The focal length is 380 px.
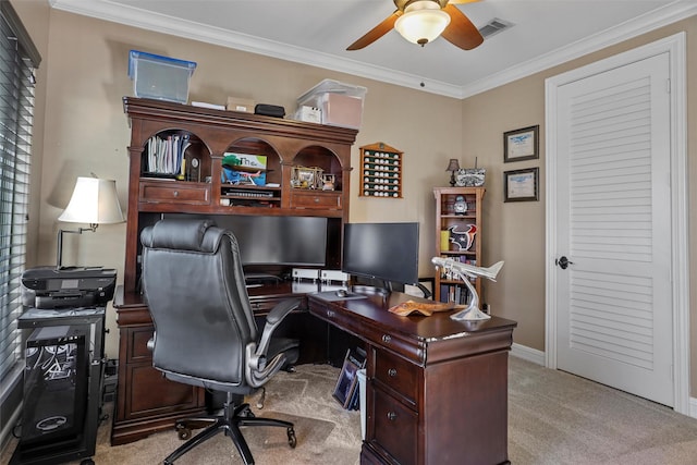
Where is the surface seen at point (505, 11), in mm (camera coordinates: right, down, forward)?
(1092, -1534, 2652)

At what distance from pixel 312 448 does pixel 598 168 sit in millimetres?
2857

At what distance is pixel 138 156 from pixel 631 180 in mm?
3393

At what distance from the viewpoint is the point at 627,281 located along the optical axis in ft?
9.18

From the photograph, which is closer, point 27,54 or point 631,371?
point 27,54

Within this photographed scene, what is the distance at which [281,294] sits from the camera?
2.46m

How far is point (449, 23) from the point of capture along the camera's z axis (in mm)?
2051

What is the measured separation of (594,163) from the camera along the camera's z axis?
300 centimetres

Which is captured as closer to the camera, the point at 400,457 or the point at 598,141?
the point at 400,457

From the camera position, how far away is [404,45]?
3191 mm

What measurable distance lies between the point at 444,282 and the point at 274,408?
203 centimetres

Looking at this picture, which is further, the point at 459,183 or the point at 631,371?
the point at 459,183

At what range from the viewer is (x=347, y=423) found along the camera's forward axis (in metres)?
2.26

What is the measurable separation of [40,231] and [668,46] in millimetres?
4325

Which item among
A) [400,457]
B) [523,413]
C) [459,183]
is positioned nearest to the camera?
[400,457]

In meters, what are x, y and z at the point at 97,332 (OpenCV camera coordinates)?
(-1.26, 0.50, 1.93)

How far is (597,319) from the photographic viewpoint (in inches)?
117

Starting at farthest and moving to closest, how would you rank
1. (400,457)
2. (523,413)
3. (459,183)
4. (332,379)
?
(459,183) → (332,379) → (523,413) → (400,457)

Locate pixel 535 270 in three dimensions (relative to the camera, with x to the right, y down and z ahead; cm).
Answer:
(168, 34, 343)

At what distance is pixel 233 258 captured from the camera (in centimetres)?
165

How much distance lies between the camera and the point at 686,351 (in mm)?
2486

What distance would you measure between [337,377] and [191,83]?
2543mm

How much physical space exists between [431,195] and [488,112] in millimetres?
1009
